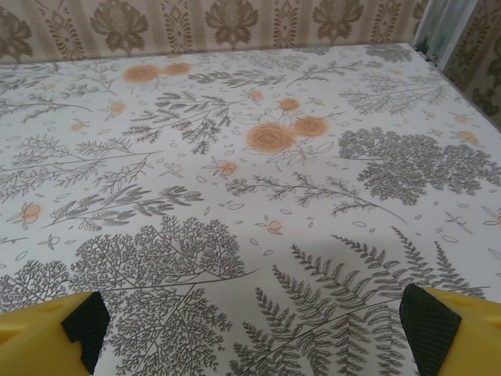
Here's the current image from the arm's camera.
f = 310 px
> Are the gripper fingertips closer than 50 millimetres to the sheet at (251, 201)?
No.
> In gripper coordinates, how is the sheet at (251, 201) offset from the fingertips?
1 millimetre to the left; 34 millimetres down; 132 millimetres forward.
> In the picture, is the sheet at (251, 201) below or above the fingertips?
In the picture, the sheet at (251, 201) is above the fingertips.
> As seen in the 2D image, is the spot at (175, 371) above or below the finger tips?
The spot at (175, 371) appears below the finger tips in the 2D image.
